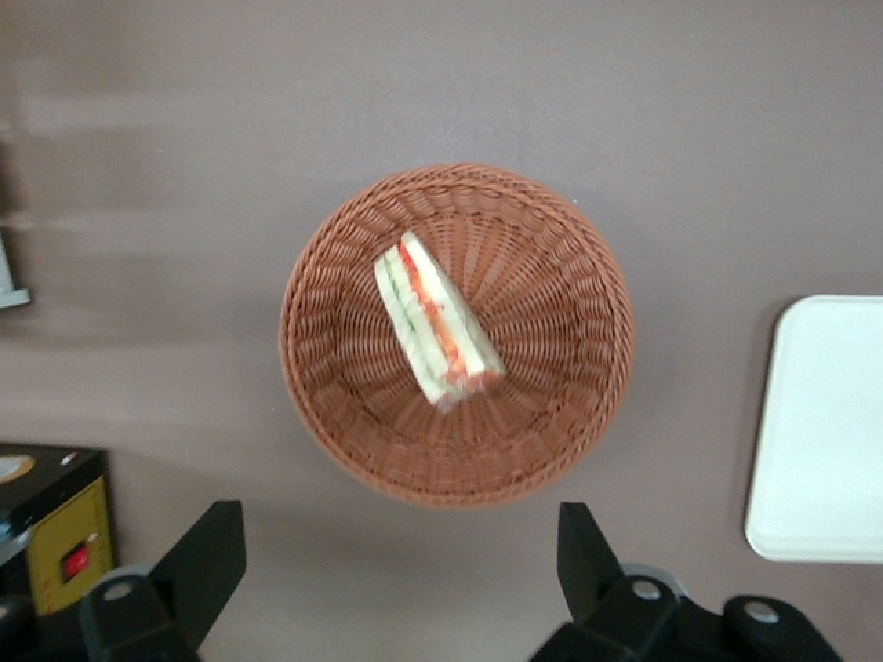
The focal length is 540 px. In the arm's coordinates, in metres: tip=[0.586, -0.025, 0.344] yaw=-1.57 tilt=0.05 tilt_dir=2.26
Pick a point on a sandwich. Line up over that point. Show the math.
Sandwich: at (433, 324)
Spot straight below the gripper: (438, 350)
Offset right in the image ≈ -0.005 m
Offset up in the image ≈ 0.015 m
Image right, in the arm's axes = (cos(yaw), sin(yaw)) = (cos(-1.57), sin(-1.57)) = (0.001, -1.000)
Image up, in the arm's axes = (-sin(yaw), cos(yaw)) = (1.000, 0.001)
Move = offset right × image right + offset up × image up = -0.005 × (0.001, -1.000) + 0.015 × (1.000, 0.001) = (0.015, 0.005) m
Target = tip + move = (0.586, -0.025) + (0.015, 0.005) = (0.601, -0.020) m
Length of the move = √(0.015² + 0.005²) = 0.016 m
Lined up to begin with (within 0.02 m)? 0.016 < 0.02, so yes
